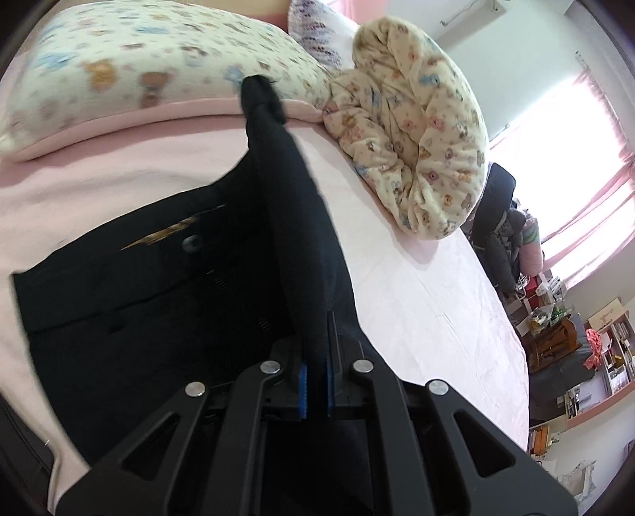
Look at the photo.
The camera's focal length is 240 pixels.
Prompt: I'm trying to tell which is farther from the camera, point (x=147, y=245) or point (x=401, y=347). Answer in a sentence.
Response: For point (x=147, y=245) versus point (x=401, y=347), the deeper object is point (x=401, y=347).

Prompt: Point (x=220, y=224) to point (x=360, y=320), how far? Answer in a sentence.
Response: Between point (x=220, y=224) and point (x=360, y=320), the distance is 20.8 cm.

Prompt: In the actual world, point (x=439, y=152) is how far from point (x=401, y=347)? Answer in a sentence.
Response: Between point (x=439, y=152) and point (x=401, y=347), the distance is 38.1 cm.

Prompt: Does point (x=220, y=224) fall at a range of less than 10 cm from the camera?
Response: no

